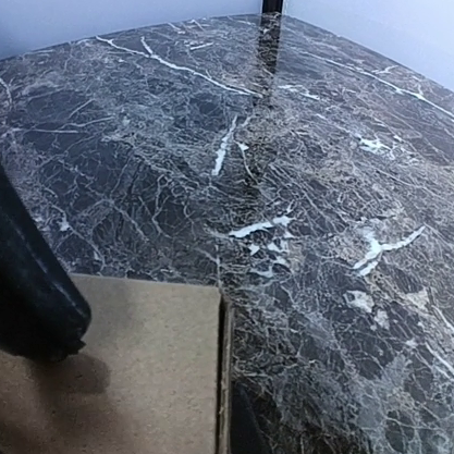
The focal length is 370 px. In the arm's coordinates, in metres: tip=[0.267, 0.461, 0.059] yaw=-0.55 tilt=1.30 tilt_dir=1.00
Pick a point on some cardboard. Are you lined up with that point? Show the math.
Cardboard: at (134, 379)
Going straight down, the gripper lands at: (212, 394)
Error right in the image ≈ -0.015 m
Error up in the image ≈ -0.014 m (measured parallel to the ground, though from here the point appears above the landing spot)
Image right, in the arm's axes = (cos(yaw), sin(yaw)) = (cos(-0.55), sin(-0.55)) = (0.853, -0.523)
Image up, in the arm's axes = (-sin(yaw), cos(yaw)) = (0.523, 0.853)
Move = error right × image right + error up × image up = -0.015 × (0.853, -0.523) + (-0.014) × (0.523, 0.853) = (-0.020, -0.004) m
New position = tip + move = (0.267, 0.461) + (-0.020, -0.004) = (0.247, 0.457) m
Distance to move = √((-0.020)² + (-0.004)²) = 0.02040 m
Lined up (within 0.02 m)? 0.02040 ≥ 0.02, so no
